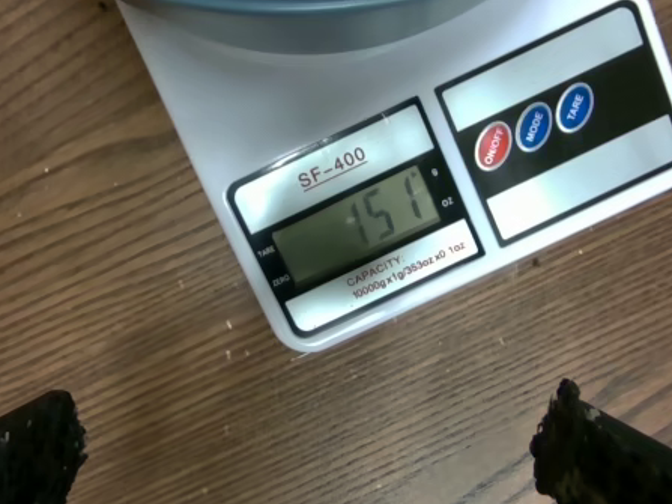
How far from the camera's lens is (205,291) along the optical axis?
0.176 meters

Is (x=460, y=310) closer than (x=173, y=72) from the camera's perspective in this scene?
No

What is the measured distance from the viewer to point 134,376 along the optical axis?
0.577 ft

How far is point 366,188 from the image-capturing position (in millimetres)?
157

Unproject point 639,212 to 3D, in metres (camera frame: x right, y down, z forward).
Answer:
(0.109, -0.014, 0.178)

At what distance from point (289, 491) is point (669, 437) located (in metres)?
0.139

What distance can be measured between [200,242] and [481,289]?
0.103 metres

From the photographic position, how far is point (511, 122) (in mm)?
157

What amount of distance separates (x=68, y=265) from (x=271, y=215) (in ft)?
0.265

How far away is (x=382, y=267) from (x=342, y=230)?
0.058 ft

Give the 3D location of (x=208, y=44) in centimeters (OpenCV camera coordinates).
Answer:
(-4.0, -6.5, 15.2)

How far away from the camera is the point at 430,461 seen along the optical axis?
178 millimetres

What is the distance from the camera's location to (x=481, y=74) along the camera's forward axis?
15.5cm

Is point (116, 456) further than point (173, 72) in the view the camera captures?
Yes

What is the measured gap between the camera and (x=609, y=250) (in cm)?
17.8

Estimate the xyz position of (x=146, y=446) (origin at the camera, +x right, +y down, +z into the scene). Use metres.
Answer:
(-0.069, 0.071, 0.176)

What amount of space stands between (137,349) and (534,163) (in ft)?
0.498

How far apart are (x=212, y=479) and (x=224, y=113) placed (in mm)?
129

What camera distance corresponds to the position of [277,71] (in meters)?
0.153

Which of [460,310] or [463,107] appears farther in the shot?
[460,310]

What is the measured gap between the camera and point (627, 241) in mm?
178
